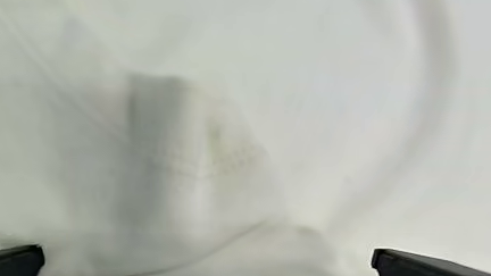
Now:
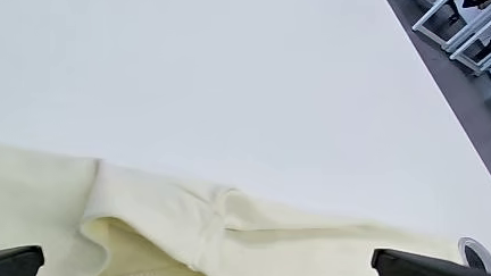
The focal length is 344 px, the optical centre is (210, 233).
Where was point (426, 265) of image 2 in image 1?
on the gripper
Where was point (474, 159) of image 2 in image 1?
out of view
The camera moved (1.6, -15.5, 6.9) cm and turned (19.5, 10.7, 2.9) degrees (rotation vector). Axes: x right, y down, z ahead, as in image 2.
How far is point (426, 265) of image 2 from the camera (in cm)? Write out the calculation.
Same point in image 1: it moves with the camera, so can't triangulate
Estimated depth: about 7.8 cm
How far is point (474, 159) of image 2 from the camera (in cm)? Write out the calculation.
Same point in image 1: out of view, so can't triangulate
Estimated depth: about 41.6 cm
